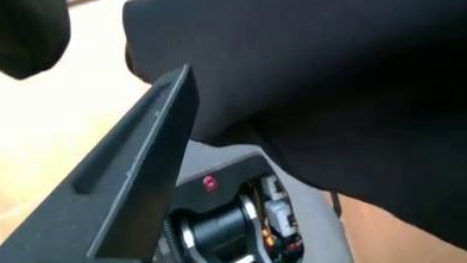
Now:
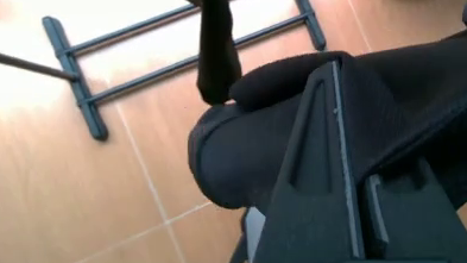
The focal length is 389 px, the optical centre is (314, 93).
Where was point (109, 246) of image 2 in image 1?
out of view
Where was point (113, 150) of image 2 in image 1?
out of view
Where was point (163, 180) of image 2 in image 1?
out of view
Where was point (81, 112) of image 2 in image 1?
out of view
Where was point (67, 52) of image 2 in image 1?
out of view
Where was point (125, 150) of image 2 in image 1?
out of view
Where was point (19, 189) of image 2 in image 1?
out of view
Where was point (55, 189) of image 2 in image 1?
out of view
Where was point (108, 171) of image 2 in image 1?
out of view
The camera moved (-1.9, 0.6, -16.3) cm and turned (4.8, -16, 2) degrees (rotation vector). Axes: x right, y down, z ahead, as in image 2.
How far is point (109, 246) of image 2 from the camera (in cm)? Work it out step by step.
Same point in image 1: out of view, so can't triangulate
Depth ≈ 112.2 cm
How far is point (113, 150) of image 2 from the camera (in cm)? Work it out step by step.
Same point in image 1: out of view, so can't triangulate
Depth ≈ 114.5 cm
